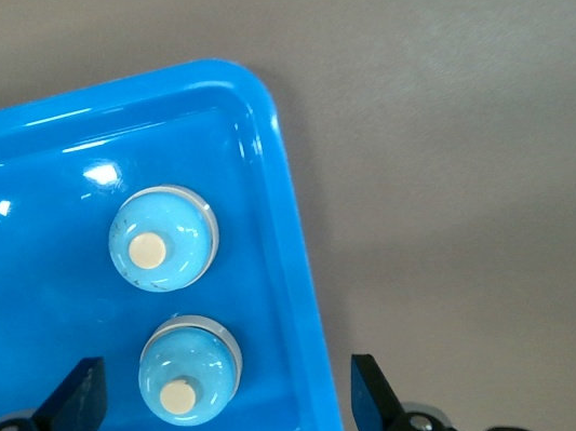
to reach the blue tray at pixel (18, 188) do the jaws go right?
No.

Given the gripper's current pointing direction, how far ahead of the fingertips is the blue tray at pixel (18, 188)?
Roughly 11.1 centimeters.

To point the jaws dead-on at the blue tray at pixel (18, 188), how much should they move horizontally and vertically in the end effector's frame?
13.9 centimeters to the left, 6.2 centimeters up.

